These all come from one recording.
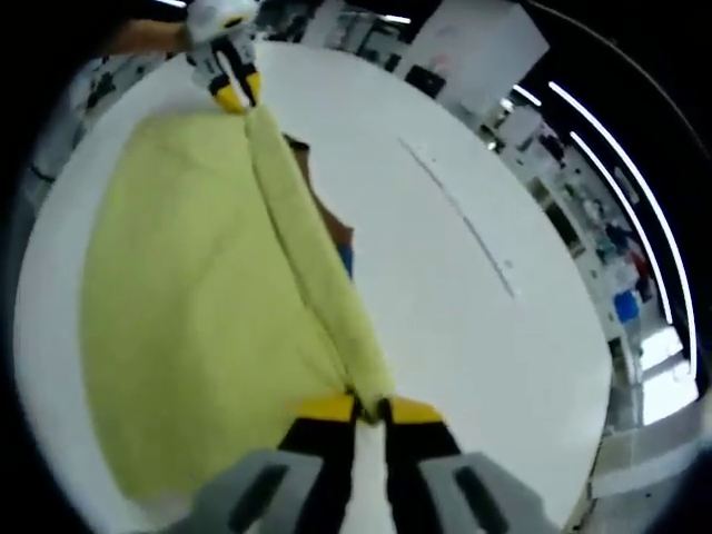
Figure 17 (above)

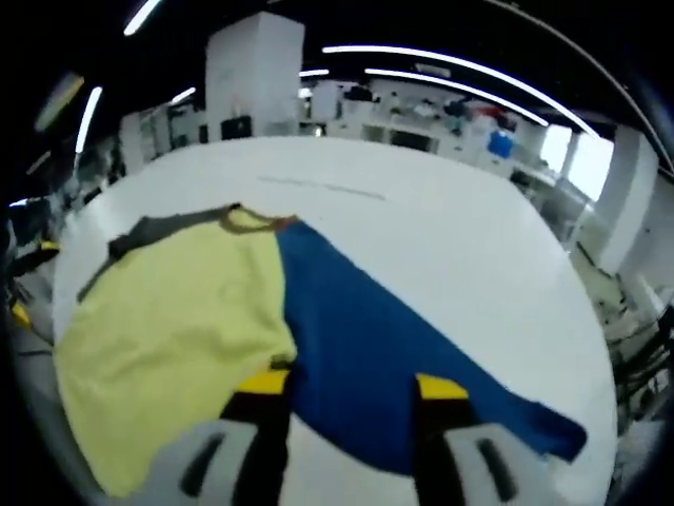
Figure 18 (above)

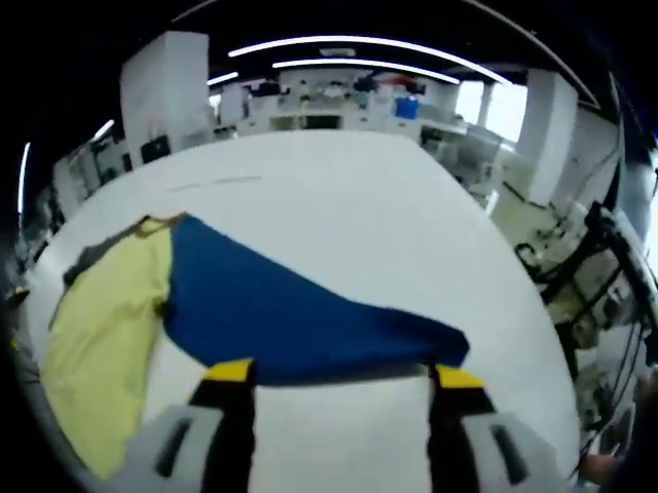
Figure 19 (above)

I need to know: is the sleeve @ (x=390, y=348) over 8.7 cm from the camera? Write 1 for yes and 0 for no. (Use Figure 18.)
1
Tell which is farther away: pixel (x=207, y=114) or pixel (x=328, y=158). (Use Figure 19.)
For pixel (x=207, y=114) versus pixel (x=328, y=158), the deeper object is pixel (x=207, y=114).
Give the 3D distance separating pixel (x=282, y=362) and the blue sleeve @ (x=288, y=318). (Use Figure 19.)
From pixel (x=282, y=362) to the blue sleeve @ (x=288, y=318) it is 3.9 cm.
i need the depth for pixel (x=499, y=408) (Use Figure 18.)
The camera is separated from pixel (x=499, y=408) by 12.2 cm.
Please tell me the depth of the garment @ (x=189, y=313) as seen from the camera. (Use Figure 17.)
The garment @ (x=189, y=313) sits 10.1 cm from the camera.
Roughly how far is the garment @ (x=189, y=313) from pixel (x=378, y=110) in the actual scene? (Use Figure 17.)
Going straight from the garment @ (x=189, y=313) to pixel (x=378, y=110) covers 49.2 cm.
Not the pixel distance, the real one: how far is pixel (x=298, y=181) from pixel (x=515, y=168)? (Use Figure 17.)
Going straight from pixel (x=298, y=181) to pixel (x=515, y=168) covers 222.9 cm.
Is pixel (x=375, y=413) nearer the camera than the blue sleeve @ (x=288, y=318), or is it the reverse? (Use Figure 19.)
Weighing pixel (x=375, y=413) against the blue sleeve @ (x=288, y=318) for camera distance, the nearer is pixel (x=375, y=413).
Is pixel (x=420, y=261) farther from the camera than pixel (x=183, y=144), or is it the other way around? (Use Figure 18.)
Comparing pixel (x=183, y=144) and pixel (x=420, y=261), the more distant object is pixel (x=183, y=144).
